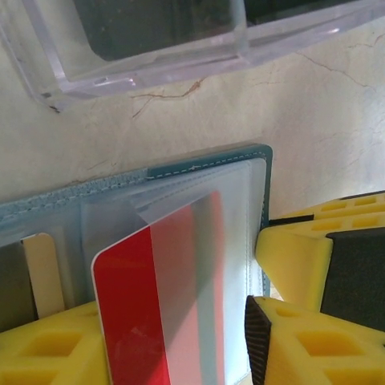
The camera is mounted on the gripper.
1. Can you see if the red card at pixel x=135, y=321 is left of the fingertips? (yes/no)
yes
